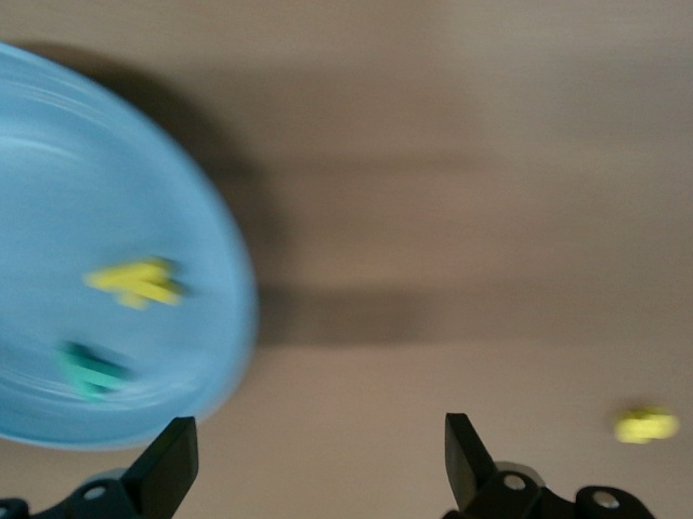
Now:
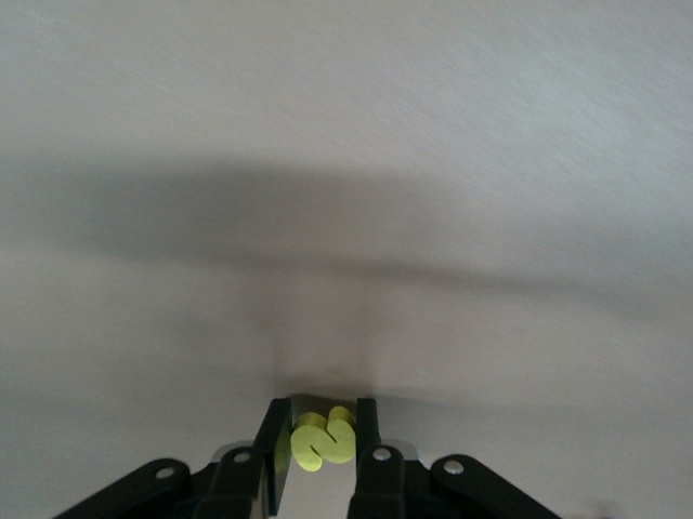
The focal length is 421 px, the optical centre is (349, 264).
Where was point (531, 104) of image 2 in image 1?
out of view
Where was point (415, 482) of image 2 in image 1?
on the gripper
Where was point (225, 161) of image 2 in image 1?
[579, 269]
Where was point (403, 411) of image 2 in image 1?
[675, 396]
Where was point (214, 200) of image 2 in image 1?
[567, 293]
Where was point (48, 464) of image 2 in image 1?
[424, 458]
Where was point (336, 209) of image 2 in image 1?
[651, 286]
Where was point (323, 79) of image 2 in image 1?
[657, 210]
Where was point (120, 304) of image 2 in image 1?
[490, 362]
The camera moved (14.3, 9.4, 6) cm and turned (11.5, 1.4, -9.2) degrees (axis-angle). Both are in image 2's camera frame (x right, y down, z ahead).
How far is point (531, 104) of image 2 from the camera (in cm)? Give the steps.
Match in image 1: out of view, so can't triangulate
Depth by eye ~ 13.1 cm
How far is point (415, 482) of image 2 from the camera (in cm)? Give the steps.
Match in image 1: it moves with the camera, so can't triangulate
Depth by eye ~ 11.2 cm
